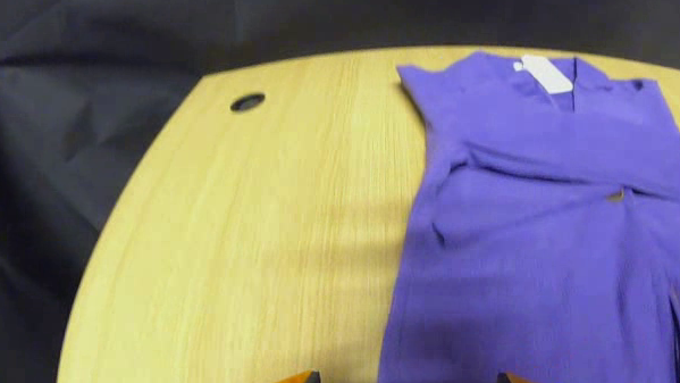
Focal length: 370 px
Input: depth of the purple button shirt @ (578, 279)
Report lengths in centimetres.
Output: 22 centimetres.
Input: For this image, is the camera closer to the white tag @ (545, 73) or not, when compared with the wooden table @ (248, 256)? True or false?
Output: False.
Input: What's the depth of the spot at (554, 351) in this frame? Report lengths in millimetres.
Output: 189 millimetres.
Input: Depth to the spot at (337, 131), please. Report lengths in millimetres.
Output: 422 millimetres.
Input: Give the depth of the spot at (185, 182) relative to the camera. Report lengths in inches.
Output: 16 inches.
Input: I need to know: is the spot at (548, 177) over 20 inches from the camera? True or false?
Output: False.
